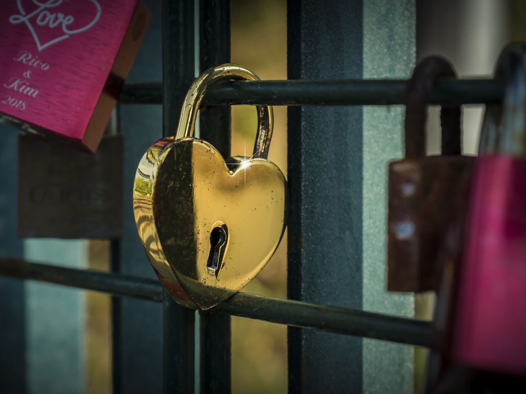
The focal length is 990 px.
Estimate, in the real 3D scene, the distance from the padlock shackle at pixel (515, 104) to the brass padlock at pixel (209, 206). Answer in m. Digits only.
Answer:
0.091
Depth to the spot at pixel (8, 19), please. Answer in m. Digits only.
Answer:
0.309
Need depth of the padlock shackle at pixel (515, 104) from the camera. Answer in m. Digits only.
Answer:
0.209
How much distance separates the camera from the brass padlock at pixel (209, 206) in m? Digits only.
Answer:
0.269
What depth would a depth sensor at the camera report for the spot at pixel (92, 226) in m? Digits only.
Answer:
0.364
